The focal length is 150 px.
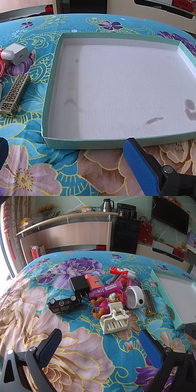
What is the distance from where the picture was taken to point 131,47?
30.6 cm

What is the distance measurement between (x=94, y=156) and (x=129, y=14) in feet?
4.636

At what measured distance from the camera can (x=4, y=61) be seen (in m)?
0.223

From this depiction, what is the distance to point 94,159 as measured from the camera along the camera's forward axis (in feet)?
0.502

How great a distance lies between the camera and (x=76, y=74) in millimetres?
235

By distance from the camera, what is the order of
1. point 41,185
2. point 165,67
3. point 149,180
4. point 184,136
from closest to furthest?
point 149,180 → point 41,185 → point 184,136 → point 165,67

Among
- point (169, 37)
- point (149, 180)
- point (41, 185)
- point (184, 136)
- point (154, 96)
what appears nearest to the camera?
point (149, 180)

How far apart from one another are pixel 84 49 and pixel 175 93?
7.62 inches

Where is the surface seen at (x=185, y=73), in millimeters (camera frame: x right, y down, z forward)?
(194, -52, 270)

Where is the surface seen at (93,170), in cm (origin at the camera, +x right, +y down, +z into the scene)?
(-0.1, 7.9, 14.5)

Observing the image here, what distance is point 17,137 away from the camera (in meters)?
0.156

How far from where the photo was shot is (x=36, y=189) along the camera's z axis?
0.121 meters

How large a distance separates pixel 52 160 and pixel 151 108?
15.1 cm

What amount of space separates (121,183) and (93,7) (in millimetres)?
1336

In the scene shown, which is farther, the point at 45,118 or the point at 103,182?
the point at 45,118

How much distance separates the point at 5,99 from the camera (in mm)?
176

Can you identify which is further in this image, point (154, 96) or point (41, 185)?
point (154, 96)

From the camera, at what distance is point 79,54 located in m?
0.275

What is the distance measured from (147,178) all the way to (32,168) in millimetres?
122

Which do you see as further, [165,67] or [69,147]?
[165,67]

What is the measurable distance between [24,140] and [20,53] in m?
0.182

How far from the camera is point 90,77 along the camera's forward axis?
0.767 ft

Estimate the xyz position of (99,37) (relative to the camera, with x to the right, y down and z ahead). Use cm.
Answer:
(0.8, -12.8, 29.0)
